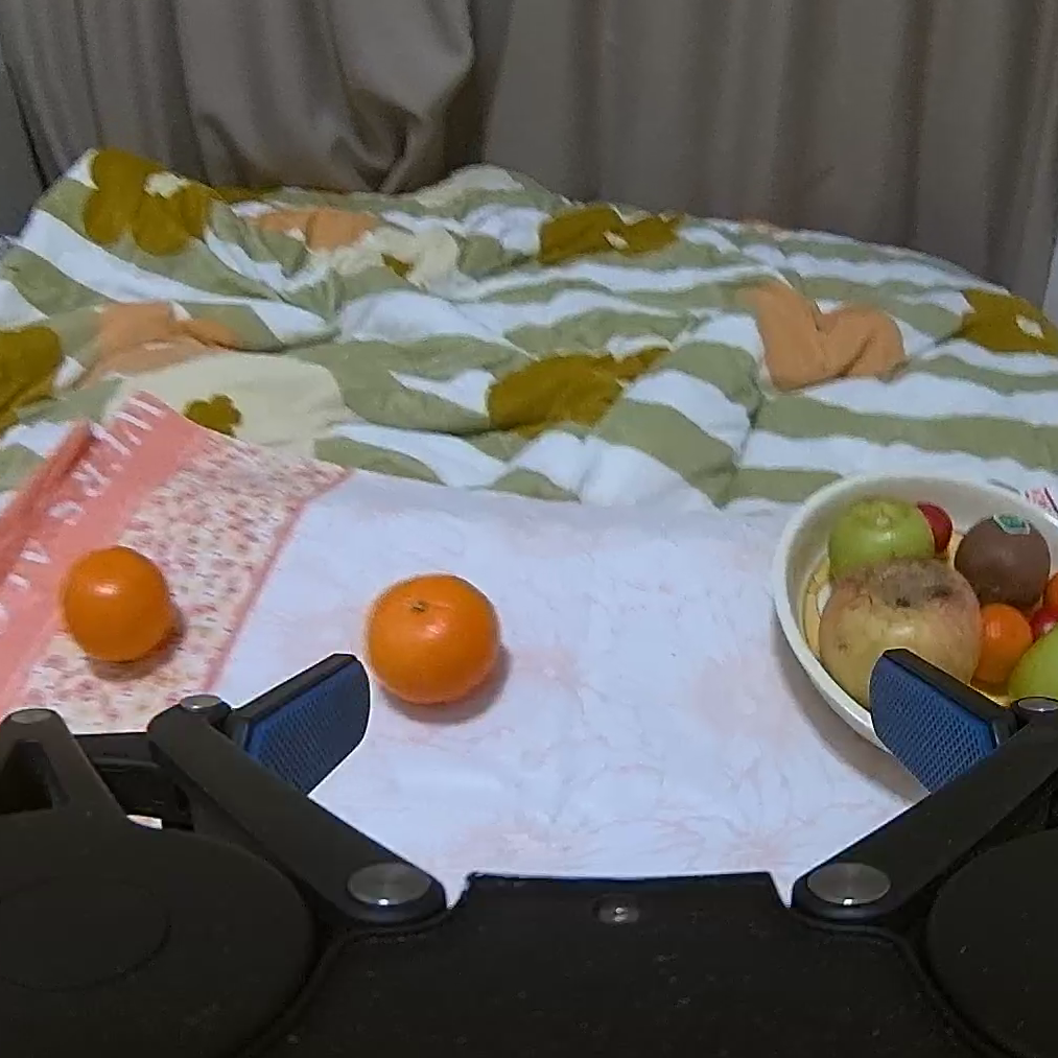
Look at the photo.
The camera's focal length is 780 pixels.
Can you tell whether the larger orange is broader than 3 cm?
yes
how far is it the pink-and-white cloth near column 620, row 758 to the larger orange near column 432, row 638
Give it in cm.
9 cm
